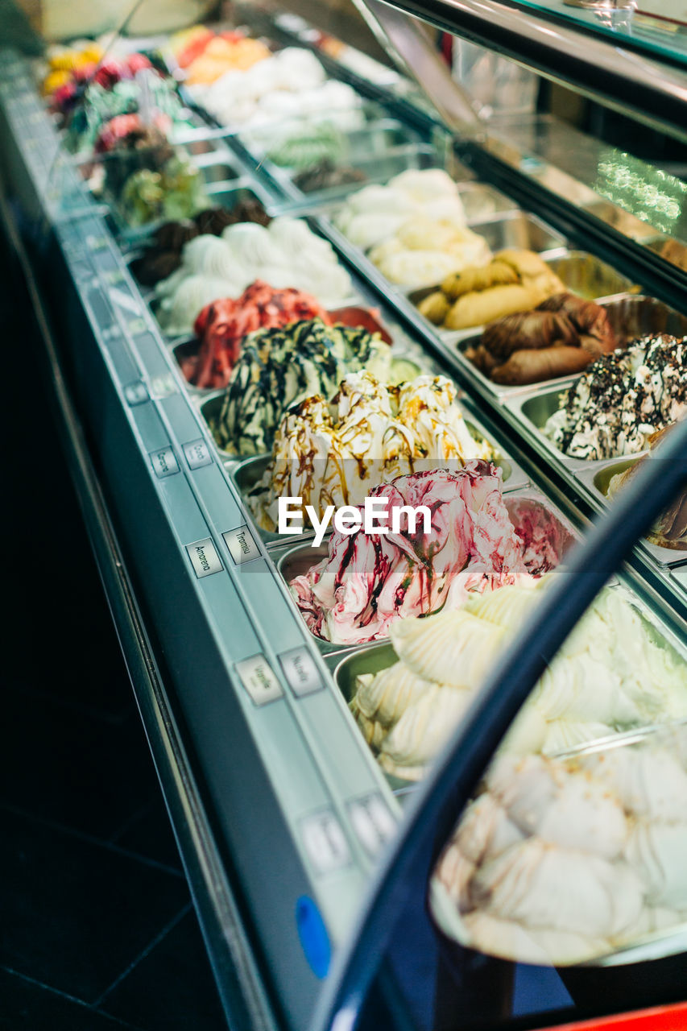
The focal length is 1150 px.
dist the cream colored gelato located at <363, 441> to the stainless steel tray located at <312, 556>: 0.14 m.
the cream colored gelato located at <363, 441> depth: 1.26 m.
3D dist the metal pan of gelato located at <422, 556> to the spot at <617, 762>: 0.28 m.
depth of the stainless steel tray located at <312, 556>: 1.23 m.
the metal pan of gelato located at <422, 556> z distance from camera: 1.13 m.
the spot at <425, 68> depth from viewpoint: 1.81 m.
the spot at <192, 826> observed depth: 1.12 m.
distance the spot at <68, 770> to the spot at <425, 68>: 1.20 m.
